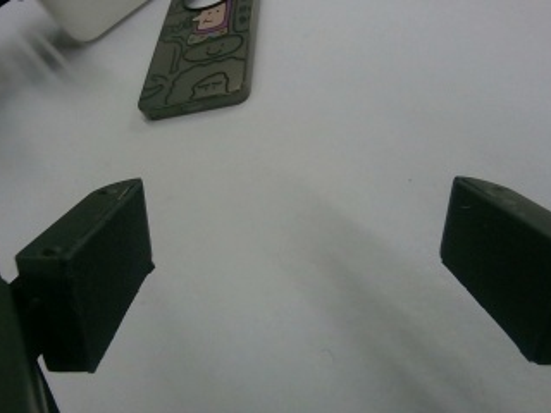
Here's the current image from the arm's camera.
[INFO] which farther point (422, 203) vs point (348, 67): point (348, 67)
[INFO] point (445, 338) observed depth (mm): 139
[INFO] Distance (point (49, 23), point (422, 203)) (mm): 418
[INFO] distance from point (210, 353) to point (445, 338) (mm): 94
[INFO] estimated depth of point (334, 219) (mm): 178
